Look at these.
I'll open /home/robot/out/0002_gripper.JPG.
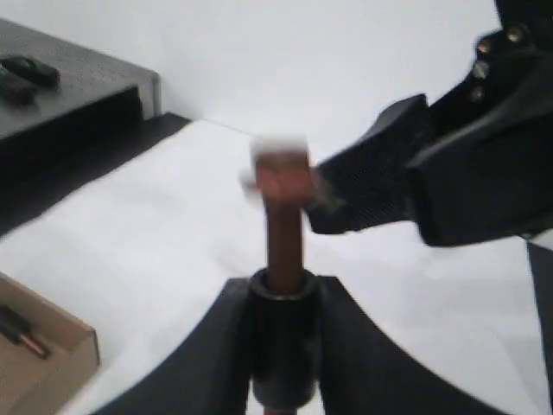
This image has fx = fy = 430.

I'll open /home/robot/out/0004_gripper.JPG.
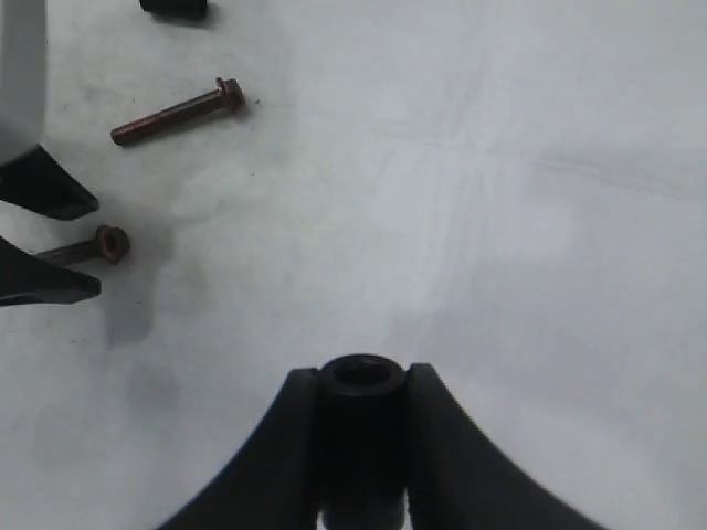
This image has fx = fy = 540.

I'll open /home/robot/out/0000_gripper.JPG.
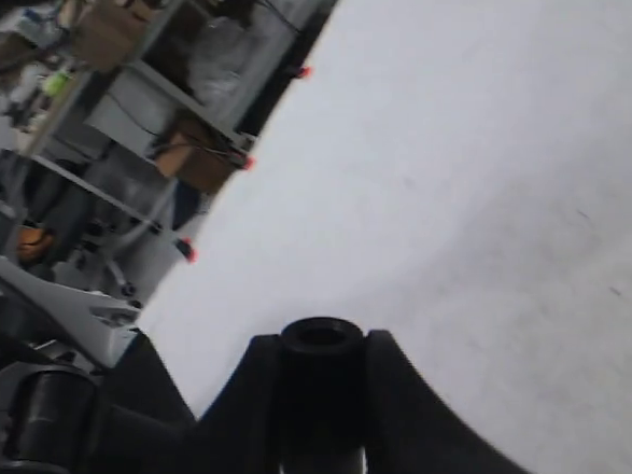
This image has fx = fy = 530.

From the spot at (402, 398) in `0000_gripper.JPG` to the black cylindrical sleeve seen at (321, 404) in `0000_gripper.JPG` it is 0.019m.
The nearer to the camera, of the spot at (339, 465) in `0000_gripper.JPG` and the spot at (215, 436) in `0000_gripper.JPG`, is the spot at (215, 436) in `0000_gripper.JPG`.
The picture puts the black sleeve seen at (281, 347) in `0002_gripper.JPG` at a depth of 0.105m.
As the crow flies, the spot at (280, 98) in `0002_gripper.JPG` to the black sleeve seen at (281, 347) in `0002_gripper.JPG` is 0.630m.
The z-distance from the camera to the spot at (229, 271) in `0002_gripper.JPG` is 0.493m.
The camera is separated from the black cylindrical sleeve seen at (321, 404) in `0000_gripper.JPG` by 0.100m.
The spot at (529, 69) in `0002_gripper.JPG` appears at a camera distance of 0.155m.
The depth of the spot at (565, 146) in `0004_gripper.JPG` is 0.304m.
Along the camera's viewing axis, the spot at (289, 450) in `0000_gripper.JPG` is 0.105m out.
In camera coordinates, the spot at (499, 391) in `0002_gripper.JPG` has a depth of 0.409m.
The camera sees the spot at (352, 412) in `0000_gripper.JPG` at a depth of 0.103m.
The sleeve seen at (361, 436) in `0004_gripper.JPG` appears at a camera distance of 0.100m.
